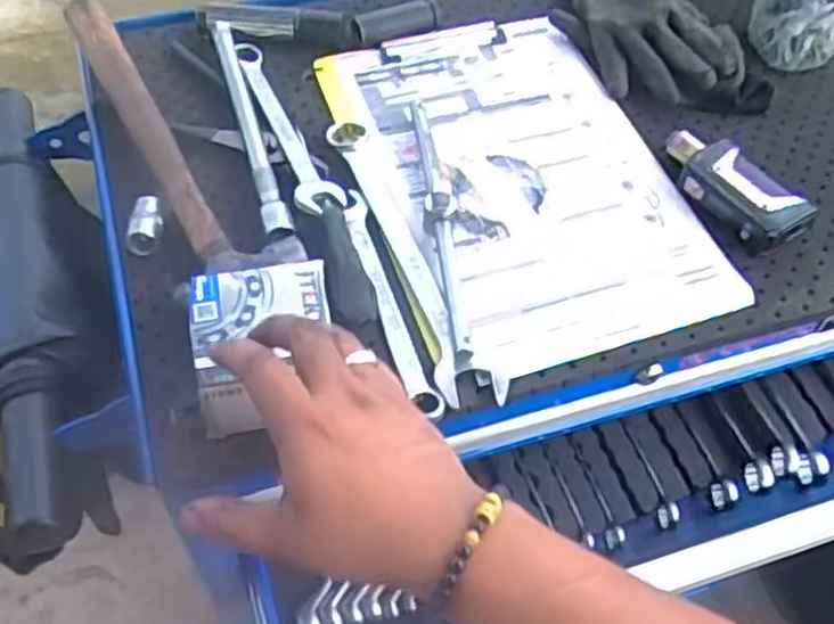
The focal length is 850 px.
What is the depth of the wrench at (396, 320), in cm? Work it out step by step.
Edge pixels: (349, 189), (439, 419)
Real size across the view ≈ 17.1 cm
Size in the image = √((439 − 349)² + (419 − 189)²) = 247 px
Depth = focal length × real size / size in the image = 850 × 17.1 / 247 = 58.8 cm
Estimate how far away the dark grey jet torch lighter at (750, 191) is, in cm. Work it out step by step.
Edge pixels: (669, 134), (800, 234)
Real size across the view ≈ 12.7 cm
Size in the image = √((800 − 669)² + (234 − 134)²) = 165 px
Depth = focal length × real size / size in the image = 850 × 12.7 / 165 = 65.4 cm
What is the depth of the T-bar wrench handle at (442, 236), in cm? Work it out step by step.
Edge pixels: (420, 102), (469, 354)
Real size across the view ≈ 18.8 cm
Size in the image = √((469 − 420)² + (354 − 102)²) = 257 px
Depth = focal length × real size / size in the image = 850 × 18.8 / 257 = 62.2 cm
